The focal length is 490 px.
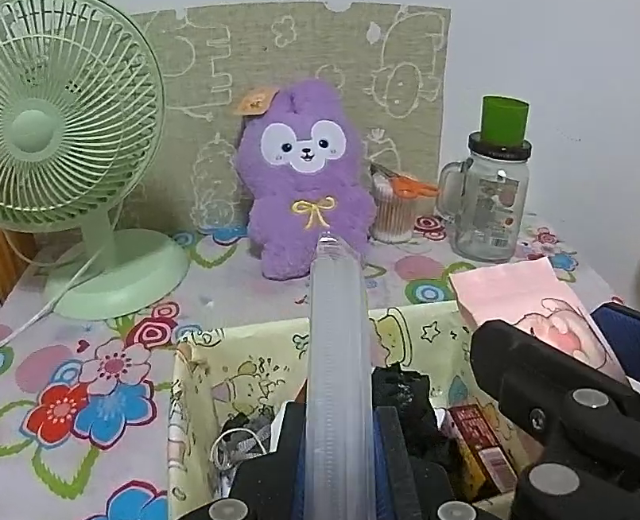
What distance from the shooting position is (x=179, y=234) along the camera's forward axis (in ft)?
2.034

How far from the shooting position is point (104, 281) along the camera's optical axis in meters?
0.488

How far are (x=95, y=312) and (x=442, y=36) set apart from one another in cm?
51.4

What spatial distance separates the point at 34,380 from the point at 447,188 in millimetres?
490

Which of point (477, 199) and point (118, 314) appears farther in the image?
point (477, 199)

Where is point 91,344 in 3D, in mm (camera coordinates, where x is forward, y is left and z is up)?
(429, 221, -78)

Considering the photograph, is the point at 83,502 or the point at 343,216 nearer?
the point at 83,502

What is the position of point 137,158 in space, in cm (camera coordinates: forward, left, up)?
(39.9, 15.8, 8.9)

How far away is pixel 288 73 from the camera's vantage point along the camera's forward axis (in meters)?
0.557

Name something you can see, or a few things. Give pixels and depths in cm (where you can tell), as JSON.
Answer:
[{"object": "wipes", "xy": [521, 300], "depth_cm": 13.5}, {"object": "yellow-green fabric basket", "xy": [187, 372], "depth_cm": 26.6}, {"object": "green lid", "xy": [504, 121], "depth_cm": 48.1}, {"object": "green desk fan", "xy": [44, 133], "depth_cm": 32.7}, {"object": "purple plush toy", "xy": [302, 181], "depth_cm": 50.3}, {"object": "clear plastic pack", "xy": [338, 452]}]

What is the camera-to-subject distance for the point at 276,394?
1.023ft

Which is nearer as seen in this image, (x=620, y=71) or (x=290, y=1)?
(x=290, y=1)

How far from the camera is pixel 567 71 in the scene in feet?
1.936

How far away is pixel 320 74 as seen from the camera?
1.841 feet

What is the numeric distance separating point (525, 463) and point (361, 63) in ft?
1.582

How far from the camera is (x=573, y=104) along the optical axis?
0.614m

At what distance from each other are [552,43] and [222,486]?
648mm

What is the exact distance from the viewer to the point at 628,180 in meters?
0.686
